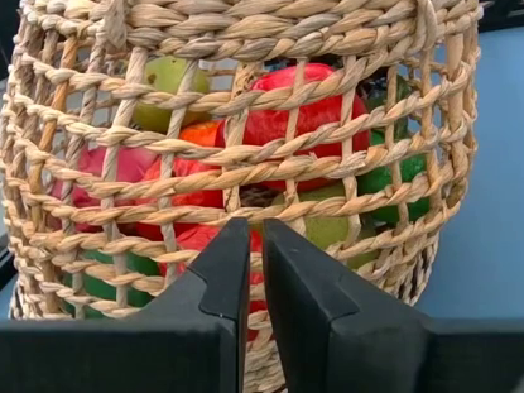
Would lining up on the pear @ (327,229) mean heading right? Yes
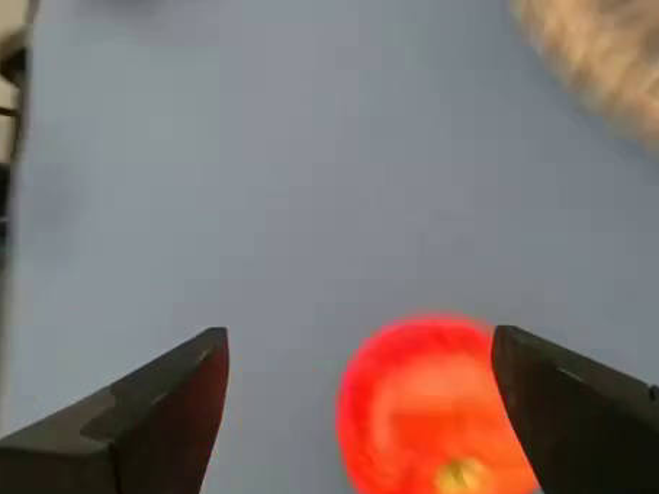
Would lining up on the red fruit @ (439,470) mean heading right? Yes
